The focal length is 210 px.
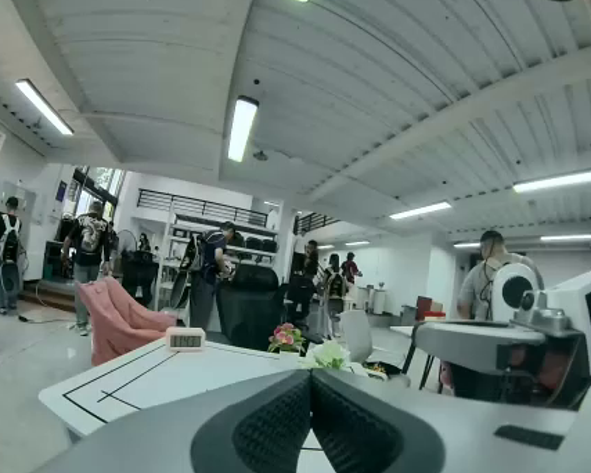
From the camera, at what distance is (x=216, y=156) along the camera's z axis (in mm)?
3214

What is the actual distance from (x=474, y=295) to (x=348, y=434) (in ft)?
4.502

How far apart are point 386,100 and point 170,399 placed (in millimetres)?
2562

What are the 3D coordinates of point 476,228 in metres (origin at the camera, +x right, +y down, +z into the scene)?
(4.361, -0.346, 4.075)

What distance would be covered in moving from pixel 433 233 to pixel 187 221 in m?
5.348

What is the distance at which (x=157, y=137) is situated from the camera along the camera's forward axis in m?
2.744

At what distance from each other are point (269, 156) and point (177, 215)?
1773mm

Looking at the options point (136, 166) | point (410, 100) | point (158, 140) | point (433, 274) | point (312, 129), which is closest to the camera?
point (410, 100)

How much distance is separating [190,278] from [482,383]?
252.0 centimetres

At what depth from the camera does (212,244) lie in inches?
91.01

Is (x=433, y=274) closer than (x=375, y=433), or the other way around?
(x=375, y=433)

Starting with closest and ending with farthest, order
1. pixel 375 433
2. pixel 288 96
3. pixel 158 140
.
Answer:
pixel 375 433
pixel 288 96
pixel 158 140

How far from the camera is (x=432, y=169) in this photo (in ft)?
8.848

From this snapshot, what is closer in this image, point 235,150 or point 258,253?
point 235,150

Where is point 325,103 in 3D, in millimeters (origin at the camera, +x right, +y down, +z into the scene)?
(295, -1406, 2038)

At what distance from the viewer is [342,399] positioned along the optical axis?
0.070m

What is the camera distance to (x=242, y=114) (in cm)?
189.2

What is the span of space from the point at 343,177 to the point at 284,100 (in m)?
1.669

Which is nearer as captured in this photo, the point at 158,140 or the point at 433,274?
the point at 158,140

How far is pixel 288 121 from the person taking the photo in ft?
7.850

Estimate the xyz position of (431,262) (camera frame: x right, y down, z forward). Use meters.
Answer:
(3.221, 0.525, 4.363)

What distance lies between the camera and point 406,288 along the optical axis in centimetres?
460.2

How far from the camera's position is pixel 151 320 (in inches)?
57.46
